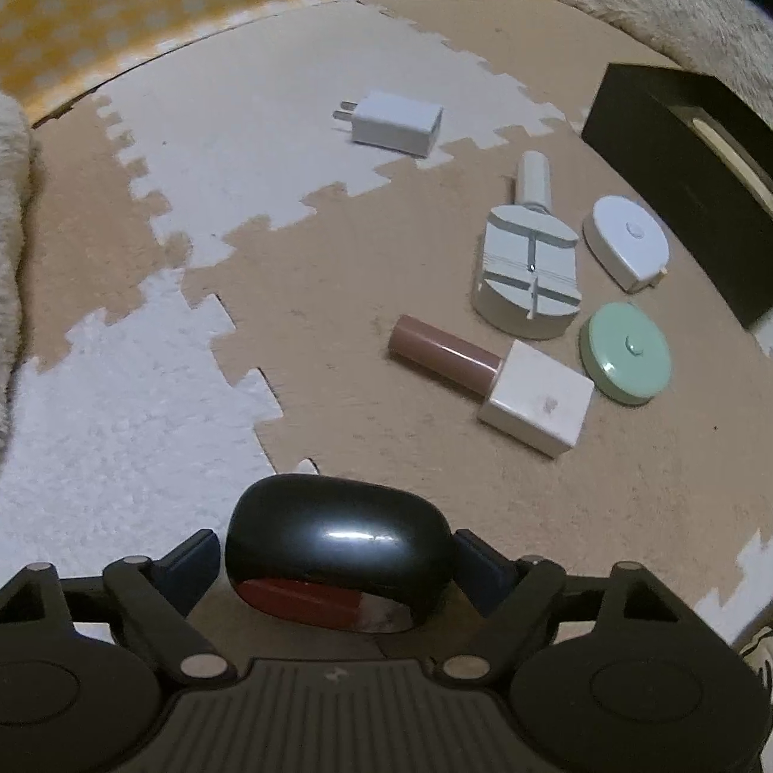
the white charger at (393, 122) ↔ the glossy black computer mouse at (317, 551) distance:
22.5 cm
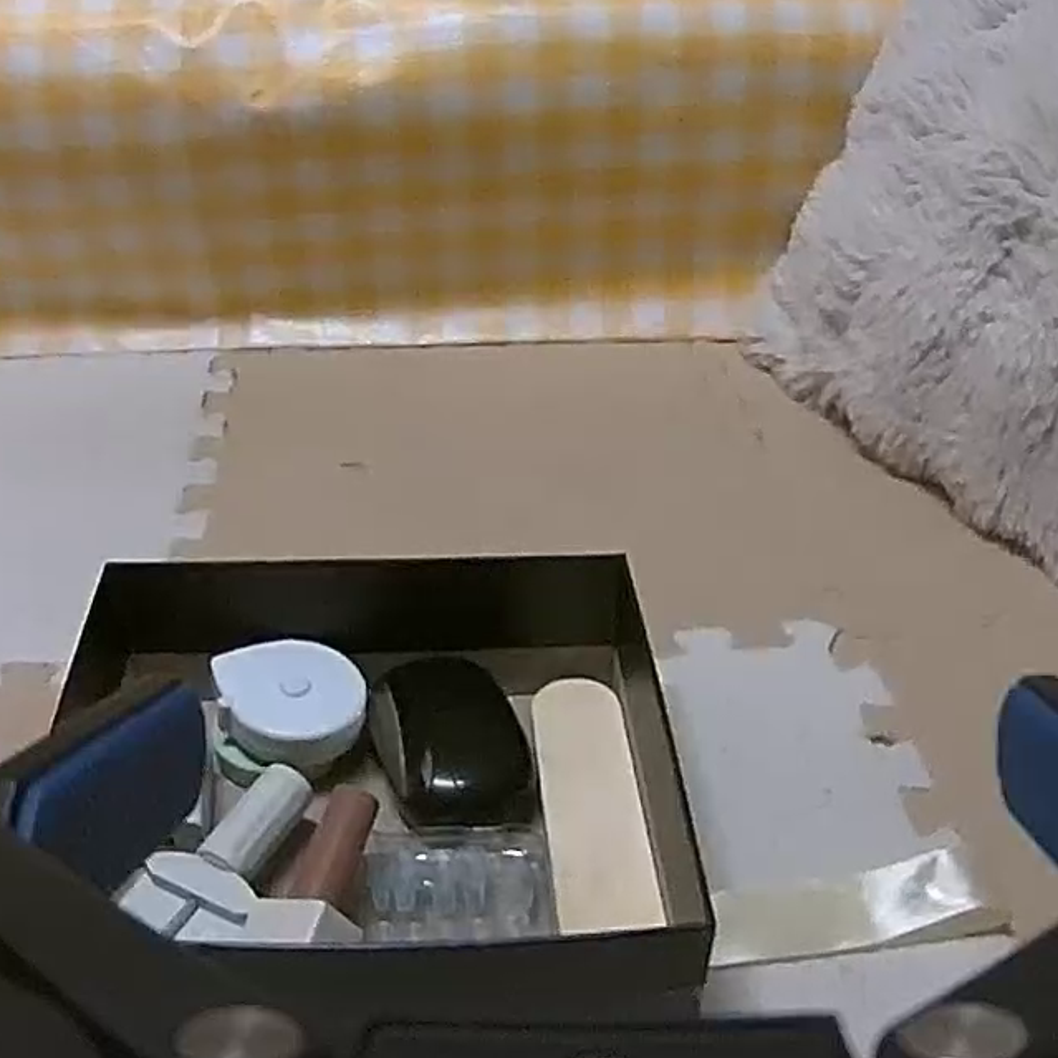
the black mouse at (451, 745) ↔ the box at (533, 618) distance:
6.8 cm
